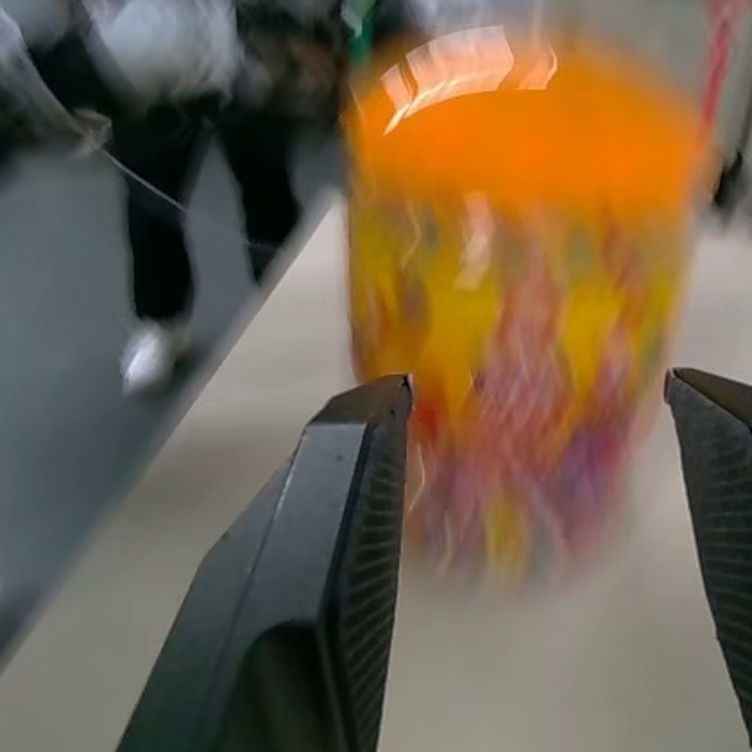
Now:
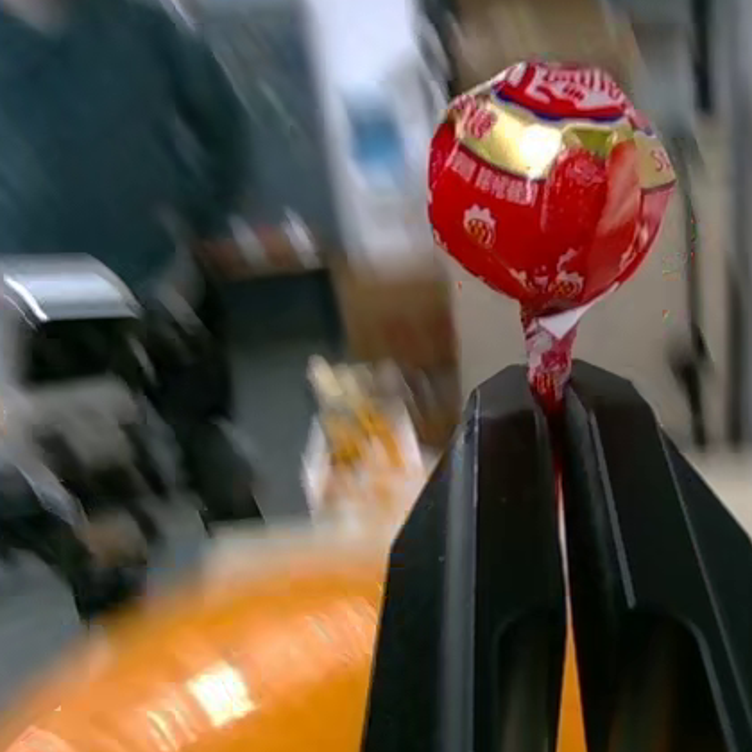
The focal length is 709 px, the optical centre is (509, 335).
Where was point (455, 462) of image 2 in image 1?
on the gripper
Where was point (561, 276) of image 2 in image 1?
moved
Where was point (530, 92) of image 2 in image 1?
out of view
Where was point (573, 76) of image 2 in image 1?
out of view
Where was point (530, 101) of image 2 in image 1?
out of view
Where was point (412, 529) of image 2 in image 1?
on the gripper
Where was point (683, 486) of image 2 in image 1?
on the gripper
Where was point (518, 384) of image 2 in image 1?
on the gripper
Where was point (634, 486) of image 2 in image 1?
on the gripper
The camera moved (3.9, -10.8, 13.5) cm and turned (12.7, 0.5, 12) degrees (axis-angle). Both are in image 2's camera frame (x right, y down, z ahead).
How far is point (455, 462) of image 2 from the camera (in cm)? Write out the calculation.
Same point in image 1: it moves with the camera, so can't triangulate
Estimated depth ≈ 7.5 cm
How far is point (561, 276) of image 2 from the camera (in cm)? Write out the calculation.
Same point in image 1: it moved, so can't triangulate
Estimated depth ≈ 8.0 cm
